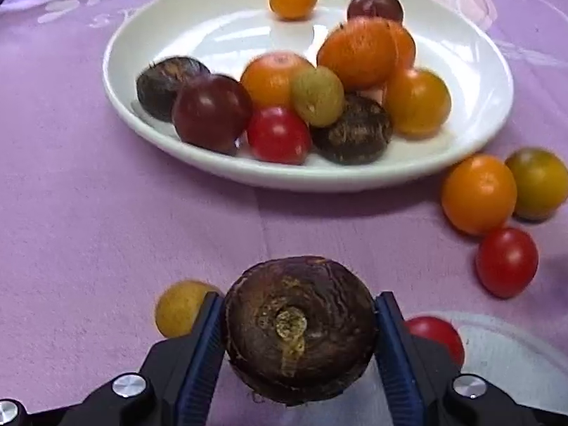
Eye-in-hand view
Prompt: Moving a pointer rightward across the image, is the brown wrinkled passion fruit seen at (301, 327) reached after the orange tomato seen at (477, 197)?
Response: No.

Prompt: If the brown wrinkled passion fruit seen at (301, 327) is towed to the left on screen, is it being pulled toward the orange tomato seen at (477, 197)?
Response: No.

